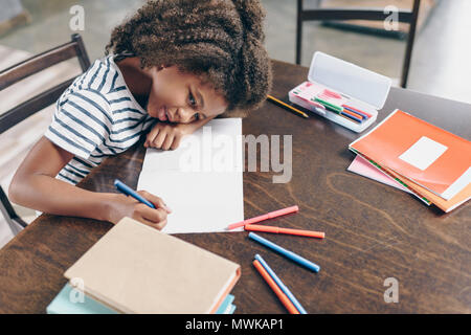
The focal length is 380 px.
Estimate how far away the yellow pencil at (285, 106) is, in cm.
100.5
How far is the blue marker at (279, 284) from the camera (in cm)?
60.5
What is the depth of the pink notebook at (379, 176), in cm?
80.9
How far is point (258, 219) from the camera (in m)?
0.72
